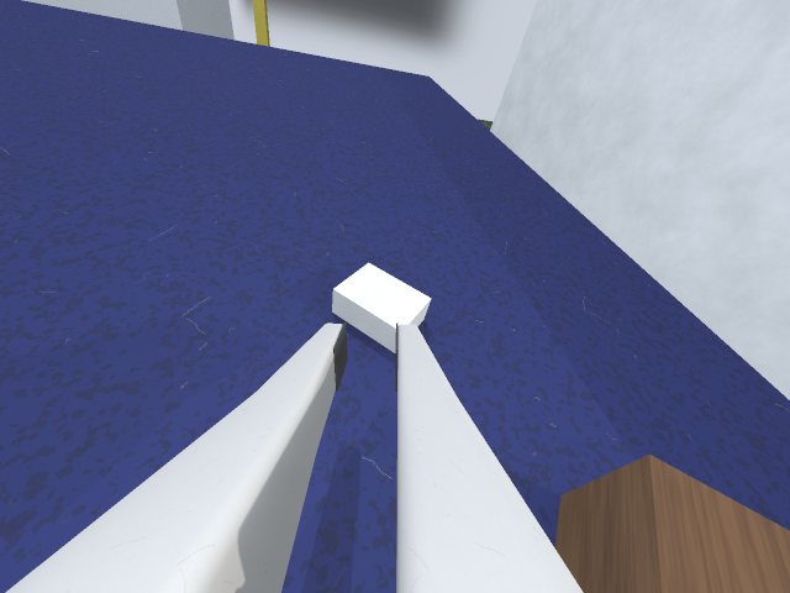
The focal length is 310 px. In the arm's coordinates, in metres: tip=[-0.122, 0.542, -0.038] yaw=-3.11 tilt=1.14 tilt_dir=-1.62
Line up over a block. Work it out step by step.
Block: at (378, 304)
Spot straight below the gripper: (360, 395)
Offset right in the picture ≈ 0.004 m
Offset up in the picture ≈ 0.046 m
Picture right, in the arm's axes = (cos(yaw), sin(yaw)) = (cos(-3.11), sin(-3.11)) = (-1.000, -0.032)
Picture up, in the arm's axes = (-sin(yaw), cos(yaw)) = (0.032, -1.000)
Move = offset right × picture right + offset up × picture up = 0.004 × (-1.000, -0.032) + 0.046 × (0.032, -1.000) = (-0.003, -0.046) m
Target = tip + move = (-0.122, 0.542) + (-0.003, -0.046) = (-0.125, 0.496) m
Distance to move = √((-0.003)² + (-0.046)²) = 0.046 m
Already lined up (within 0.02 m)? 0.046 ≥ 0.02, so no
